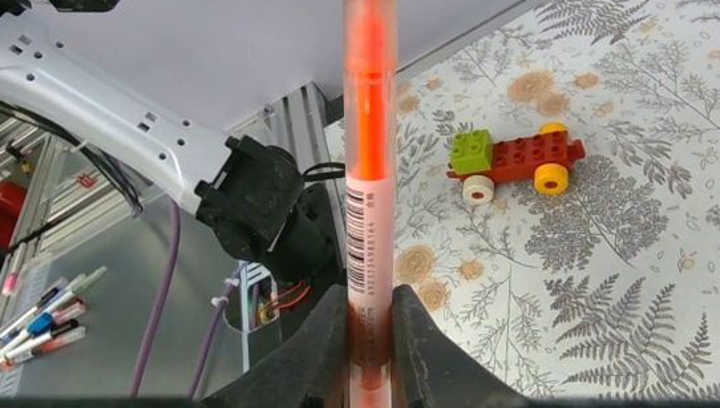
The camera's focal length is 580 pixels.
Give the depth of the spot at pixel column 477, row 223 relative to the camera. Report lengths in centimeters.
I'd estimate 50.5 cm.
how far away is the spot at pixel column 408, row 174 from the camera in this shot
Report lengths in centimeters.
I'd say 58.7 cm.
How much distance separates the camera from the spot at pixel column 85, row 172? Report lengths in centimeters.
Roughly 98.3 cm.
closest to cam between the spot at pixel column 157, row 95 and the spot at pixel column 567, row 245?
The spot at pixel column 567, row 245 is closest.
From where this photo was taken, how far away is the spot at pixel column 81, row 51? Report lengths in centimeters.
That's 71.2 cm.
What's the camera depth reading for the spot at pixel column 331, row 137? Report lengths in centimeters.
The depth is 69.5 cm.
